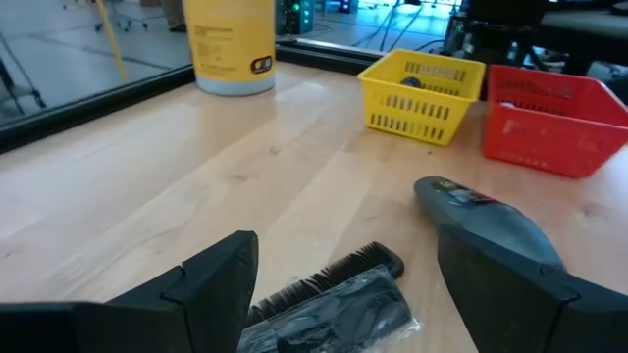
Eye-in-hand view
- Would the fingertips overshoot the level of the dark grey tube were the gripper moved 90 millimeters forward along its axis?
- yes
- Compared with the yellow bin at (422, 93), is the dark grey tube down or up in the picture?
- down
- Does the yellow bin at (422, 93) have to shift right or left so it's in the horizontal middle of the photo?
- left
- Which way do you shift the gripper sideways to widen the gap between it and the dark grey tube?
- left
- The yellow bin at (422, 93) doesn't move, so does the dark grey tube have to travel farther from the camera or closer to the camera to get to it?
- farther
